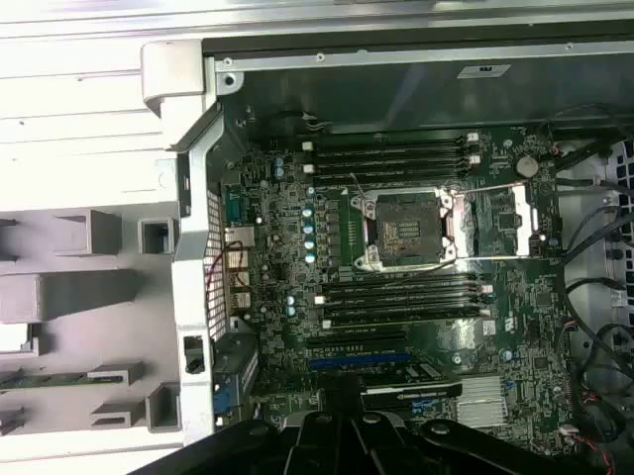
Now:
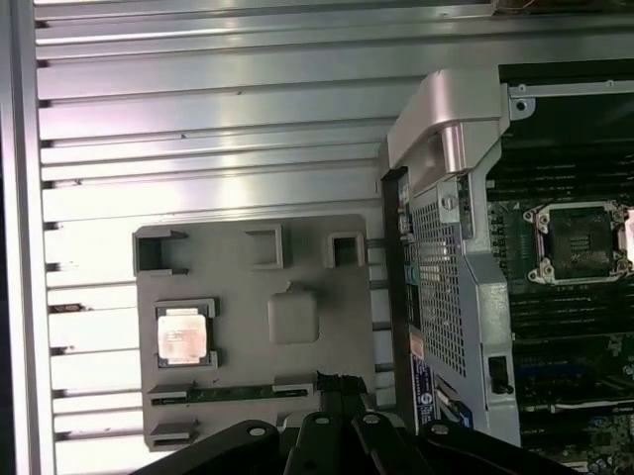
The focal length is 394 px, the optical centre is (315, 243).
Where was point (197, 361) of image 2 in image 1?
[18, 348]
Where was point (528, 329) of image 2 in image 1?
[354, 317]
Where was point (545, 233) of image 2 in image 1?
[372, 219]
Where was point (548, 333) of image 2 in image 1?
[375, 322]
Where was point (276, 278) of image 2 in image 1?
[105, 264]
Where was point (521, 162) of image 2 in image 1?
[349, 147]
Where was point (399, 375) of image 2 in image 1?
hidden
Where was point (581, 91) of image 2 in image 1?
[291, 65]
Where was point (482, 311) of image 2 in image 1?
[177, 289]
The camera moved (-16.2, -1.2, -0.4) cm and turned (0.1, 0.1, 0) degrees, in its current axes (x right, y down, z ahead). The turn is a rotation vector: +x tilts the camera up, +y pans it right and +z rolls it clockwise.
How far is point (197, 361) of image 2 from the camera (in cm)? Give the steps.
Same point in image 1: (18, 348)
Lens distortion: small
Corrected for the turn = (18, 348) rotated by (-0.1, -0.1, 0) degrees = (17, 349)
Shift in x = 17 − 197 = -180 px
Pixels from centre = 17 − 315 = -298 px
Depth = (focal length × move right − pixels from centre × move ahead) ÷ shift = (394 × (-16.2) − (-298) × (-0.4)) ÷ (-180) = (-6382.8 − 119.2) ÷ (-180) = -6502 ÷ (-180) = 36.1 cm
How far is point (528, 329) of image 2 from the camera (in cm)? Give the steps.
Same point in image 1: (354, 317)
Lens distortion: small
Corrected for the turn = (354, 317) rotated by (-0.1, -0.1, 0) degrees = (353, 318)
Shift in x = 353 − 528 = -175 px
Pixels from centre = 353 − 315 = 38 px
Depth = (focal length × move right − pixels from centre × move ahead) ÷ shift = (394 × (-16.2) − 38 × (-0.4)) ÷ (-175) = (-6382.8 − (-15.2)) ÷ (-175) = -6367.6 ÷ (-175) = 36.4 cm
